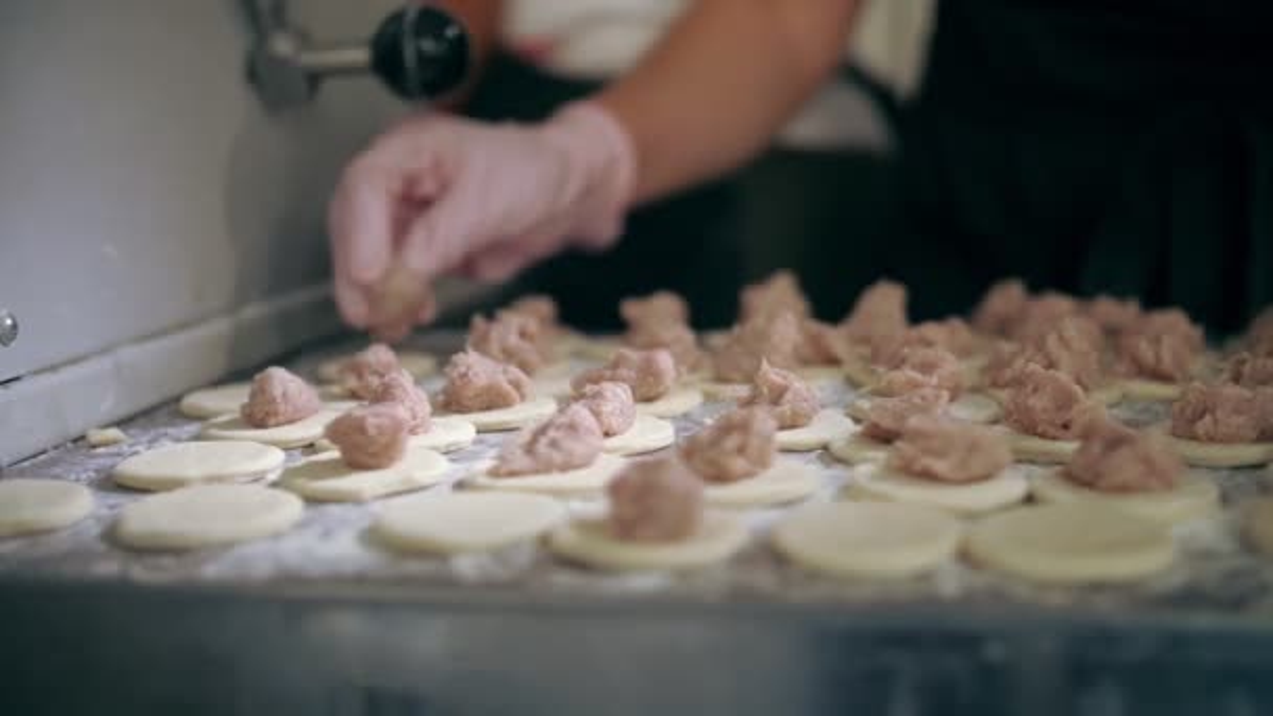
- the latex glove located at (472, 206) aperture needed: 8.2cm
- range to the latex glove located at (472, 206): 97.4cm
